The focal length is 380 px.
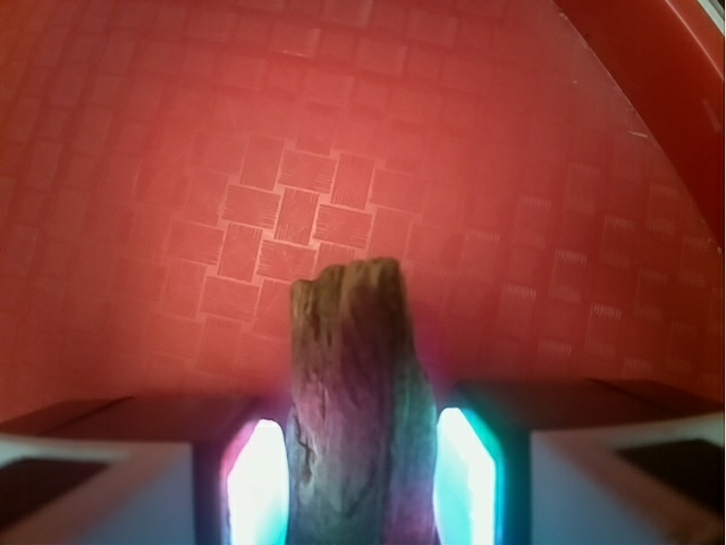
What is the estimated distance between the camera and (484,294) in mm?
82

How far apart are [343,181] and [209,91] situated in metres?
0.037

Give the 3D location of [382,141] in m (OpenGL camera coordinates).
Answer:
(0.008, 0.030, -0.082)

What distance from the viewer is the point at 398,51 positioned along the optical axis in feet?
0.273

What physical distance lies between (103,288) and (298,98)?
0.061m

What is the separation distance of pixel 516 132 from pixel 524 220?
0.020 m

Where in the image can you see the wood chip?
[357,399]

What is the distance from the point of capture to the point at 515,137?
8.3 centimetres

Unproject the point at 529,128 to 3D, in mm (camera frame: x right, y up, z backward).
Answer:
(42, 34, -83)

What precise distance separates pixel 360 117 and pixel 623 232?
0.066 metres

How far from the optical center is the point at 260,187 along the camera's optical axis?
0.082 metres

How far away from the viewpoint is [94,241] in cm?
8.1

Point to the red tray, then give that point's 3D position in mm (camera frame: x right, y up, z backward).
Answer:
(284, 136), at (-13, 31, -82)

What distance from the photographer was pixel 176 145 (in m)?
0.082

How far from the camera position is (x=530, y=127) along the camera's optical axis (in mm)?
83

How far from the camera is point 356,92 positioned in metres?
0.083
